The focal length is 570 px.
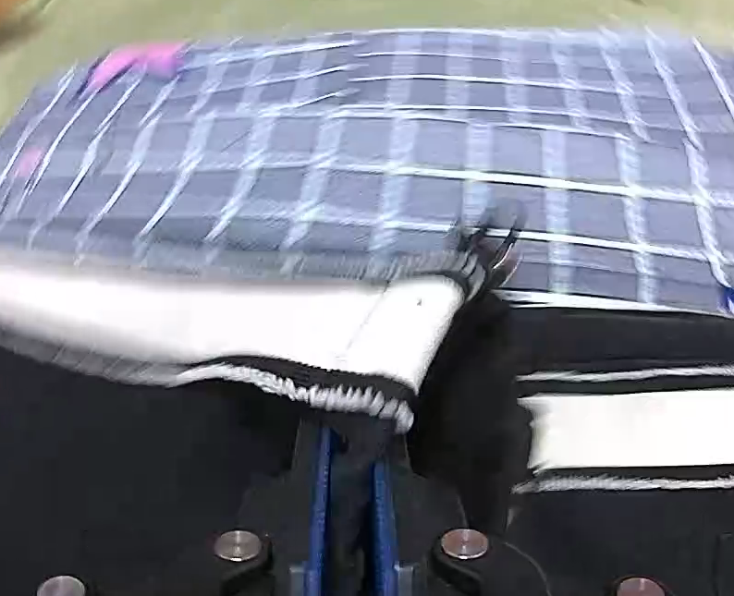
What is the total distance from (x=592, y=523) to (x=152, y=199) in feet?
0.918

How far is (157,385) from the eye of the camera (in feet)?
0.703

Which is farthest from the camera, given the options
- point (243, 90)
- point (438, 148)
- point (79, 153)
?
point (243, 90)

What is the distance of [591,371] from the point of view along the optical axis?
0.654 feet

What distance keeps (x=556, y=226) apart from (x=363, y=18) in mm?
354

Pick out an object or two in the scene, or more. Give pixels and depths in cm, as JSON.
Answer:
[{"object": "waistband", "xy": [155, 307], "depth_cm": 23.2}]

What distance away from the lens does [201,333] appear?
8.75 inches

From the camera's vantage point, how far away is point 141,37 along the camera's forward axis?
0.554 meters

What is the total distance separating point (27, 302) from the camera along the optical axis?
0.782 ft

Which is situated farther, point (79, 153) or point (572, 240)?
point (79, 153)

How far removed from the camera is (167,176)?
12.74 inches

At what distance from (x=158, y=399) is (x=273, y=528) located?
137 millimetres

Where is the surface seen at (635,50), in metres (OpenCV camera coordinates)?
(0.226, -0.205, 0.408)

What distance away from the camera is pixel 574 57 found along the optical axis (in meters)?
0.411

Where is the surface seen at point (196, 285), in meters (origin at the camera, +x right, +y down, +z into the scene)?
(-0.073, -0.005, 0.239)

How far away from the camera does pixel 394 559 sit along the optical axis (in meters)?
0.082

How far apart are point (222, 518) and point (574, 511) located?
0.387 ft

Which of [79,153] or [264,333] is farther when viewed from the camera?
[79,153]
